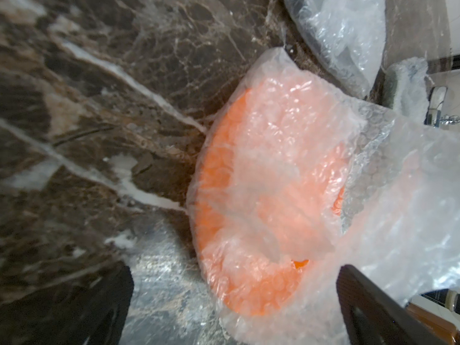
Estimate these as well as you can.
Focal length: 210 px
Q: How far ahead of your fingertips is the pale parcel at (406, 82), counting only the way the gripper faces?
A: That'd be 21.2 centimeters.
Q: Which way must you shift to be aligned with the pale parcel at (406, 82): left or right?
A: Going by the photo, right.
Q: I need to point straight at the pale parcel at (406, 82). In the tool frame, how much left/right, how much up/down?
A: You'd move 22.0 centimeters right and 5.0 centimeters up.
